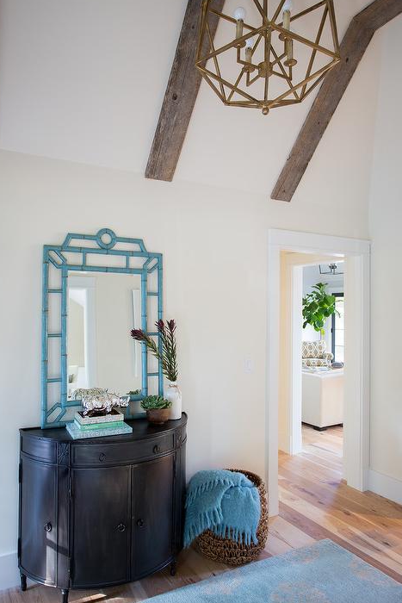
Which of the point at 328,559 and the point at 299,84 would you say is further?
the point at 328,559

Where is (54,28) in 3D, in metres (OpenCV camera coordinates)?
(-0.73, -1.36, 2.23)

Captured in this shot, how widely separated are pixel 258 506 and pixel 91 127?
8.21 ft

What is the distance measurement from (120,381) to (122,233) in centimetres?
94

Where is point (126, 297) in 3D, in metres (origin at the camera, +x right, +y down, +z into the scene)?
(-0.48, -0.02, 2.84)

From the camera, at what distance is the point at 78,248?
2676 millimetres

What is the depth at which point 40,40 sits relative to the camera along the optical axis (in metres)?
2.24

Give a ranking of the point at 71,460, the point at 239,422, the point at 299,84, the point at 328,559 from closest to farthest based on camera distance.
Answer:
the point at 299,84
the point at 71,460
the point at 328,559
the point at 239,422

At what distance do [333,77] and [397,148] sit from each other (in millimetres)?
984

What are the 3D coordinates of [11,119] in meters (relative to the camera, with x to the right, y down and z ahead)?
(-1.04, -1.00, 2.45)

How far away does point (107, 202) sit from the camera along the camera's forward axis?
2802 millimetres

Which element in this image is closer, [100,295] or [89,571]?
[89,571]

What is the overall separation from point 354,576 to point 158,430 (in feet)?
4.72

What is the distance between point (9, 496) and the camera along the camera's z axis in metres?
2.49

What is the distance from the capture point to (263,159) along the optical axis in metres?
3.20

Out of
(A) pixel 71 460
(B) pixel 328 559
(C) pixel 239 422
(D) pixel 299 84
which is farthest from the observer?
(C) pixel 239 422

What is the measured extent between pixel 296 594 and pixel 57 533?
4.39 feet

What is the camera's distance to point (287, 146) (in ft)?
10.4

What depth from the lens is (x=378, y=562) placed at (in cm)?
274

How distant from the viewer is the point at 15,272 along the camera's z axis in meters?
2.54

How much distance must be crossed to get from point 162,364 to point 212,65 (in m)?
1.85

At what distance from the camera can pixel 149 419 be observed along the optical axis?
106 inches

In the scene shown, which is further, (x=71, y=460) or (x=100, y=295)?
(x=100, y=295)
